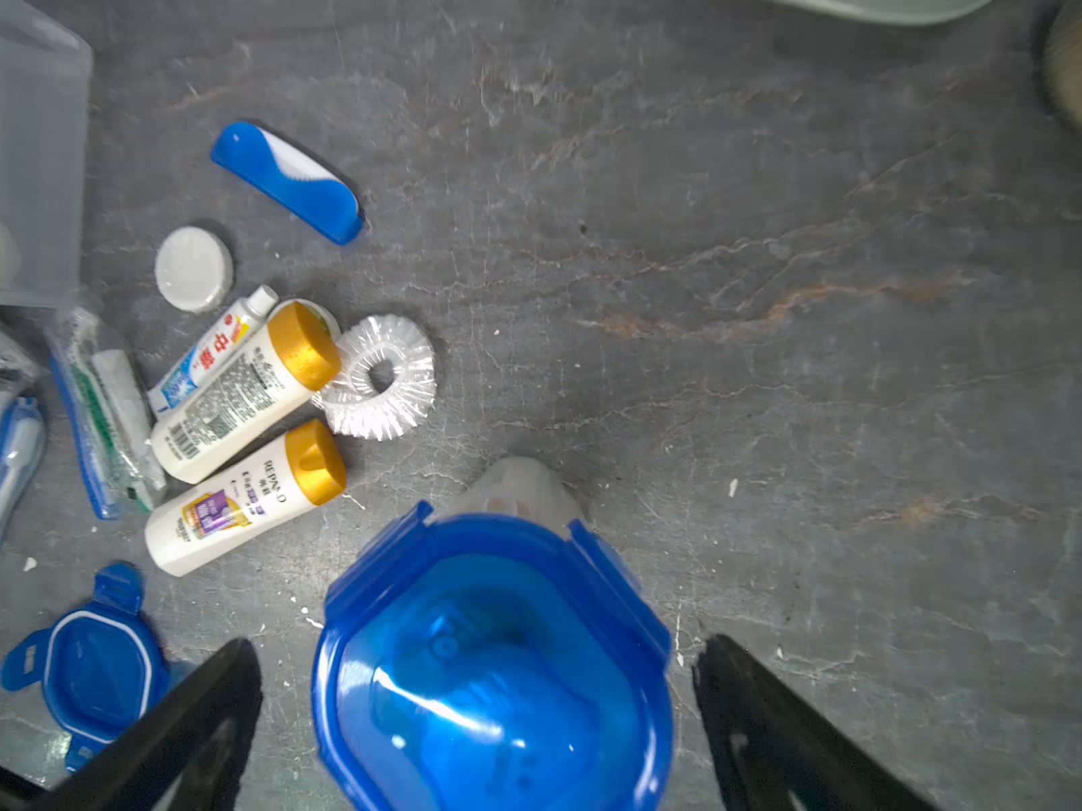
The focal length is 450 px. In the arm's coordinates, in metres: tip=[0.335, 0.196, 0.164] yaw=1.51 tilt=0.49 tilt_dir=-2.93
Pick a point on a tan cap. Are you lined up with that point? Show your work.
Tan cap: pixel (318, 465)
Going straight down, the gripper lands at: (488, 633)
Gap right in the picture ≈ -0.106 m
Gap up in the picture ≈ 0.020 m
Picture right, in the arm's axes = (cos(yaw), sin(yaw)) = (cos(1.51), sin(1.51)) = (0.061, 0.998)
Picture up, in the arm's axes = (-sin(yaw), cos(yaw)) = (-0.998, 0.061)
Move = gap right × picture right + gap up × picture up = -0.106 × (0.061, 0.998) + 0.020 × (-0.998, 0.061) = (-0.026, -0.105) m
New position = tip + move = (0.335, 0.196) + (-0.026, -0.105) = (0.309, 0.091) m
Distance to move = √((-0.026)² + (-0.105)²) = 0.108 m
Lined up (within 0.02 m)? 0.108 ≥ 0.02, so no
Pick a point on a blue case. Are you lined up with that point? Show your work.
Blue case: pixel (255, 153)
Going straight down, the gripper lands at: (488, 633)
Gap right in the picture ≈ -0.151 m
Gap up in the picture ≈ 0.184 m
Picture right, in the arm's axes = (cos(yaw), sin(yaw)) = (cos(1.51), sin(1.51)) = (0.061, 0.998)
Picture up, in the arm's axes = (-sin(yaw), cos(yaw)) = (-0.998, 0.061)
Move = gap right × picture right + gap up × picture up = -0.151 × (0.061, 0.998) + 0.184 × (-0.998, 0.061) = (-0.193, -0.139) m
New position = tip + move = (0.335, 0.196) + (-0.193, -0.139) = (0.142, 0.057) m
Distance to move = √((-0.193)² + (-0.139)²) = 0.238 m
Lined up (within 0.02 m)? 0.238 ≥ 0.02, so no
